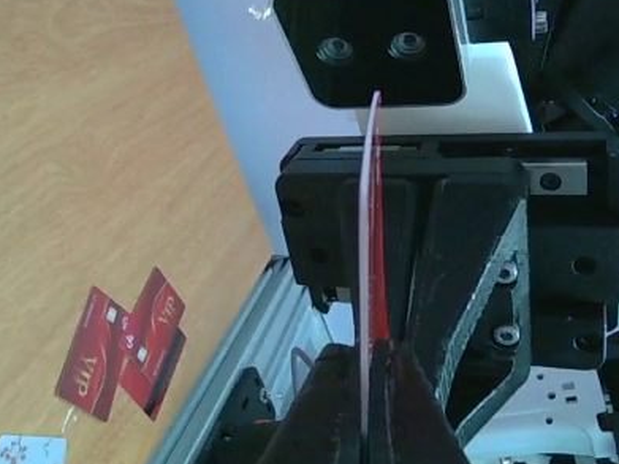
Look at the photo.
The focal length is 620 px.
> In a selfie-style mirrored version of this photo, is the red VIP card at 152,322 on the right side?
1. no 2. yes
2. yes
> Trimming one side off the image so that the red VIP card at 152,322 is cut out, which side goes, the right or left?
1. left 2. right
1. left
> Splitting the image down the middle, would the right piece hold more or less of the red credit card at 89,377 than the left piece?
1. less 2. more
1. less
